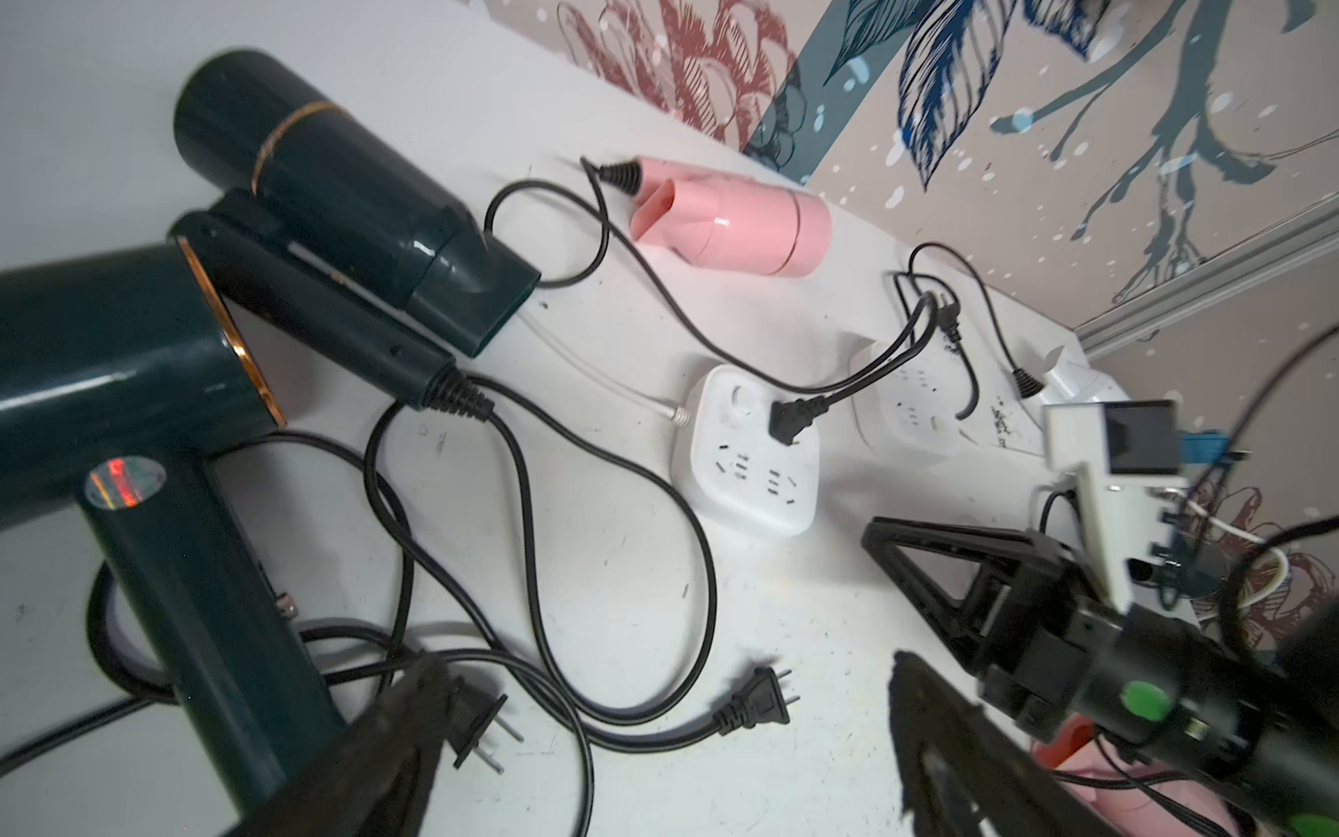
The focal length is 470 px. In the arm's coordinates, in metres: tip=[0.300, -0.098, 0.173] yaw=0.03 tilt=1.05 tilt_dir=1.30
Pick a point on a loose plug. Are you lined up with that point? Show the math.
Loose plug: at (475, 718)
Where the gripper would land, going straight down: (508, 683)
Offset right in the image ≈ -0.014 m
Offset up in the image ≈ -0.013 m
Image right, in the arm's axes = (cos(yaw), sin(yaw)) = (cos(0.03), sin(0.03)) = (1.000, 0.030)
Image up, in the arm's axes = (-sin(yaw), cos(yaw)) = (-0.030, 1.000)
Move = offset right * image right + offset up * image up = -0.014 * (1.000, 0.030) + (-0.013) * (-0.030, 1.000) = (-0.014, -0.013) m
New position = tip + move = (0.300, -0.098) + (-0.014, -0.013) = (0.286, -0.111) m
Length of the move = sqrt((-0.014)^2 + (-0.013)^2) = 0.019 m
Lined up (within 0.02 m)? 0.019 < 0.02, so yes
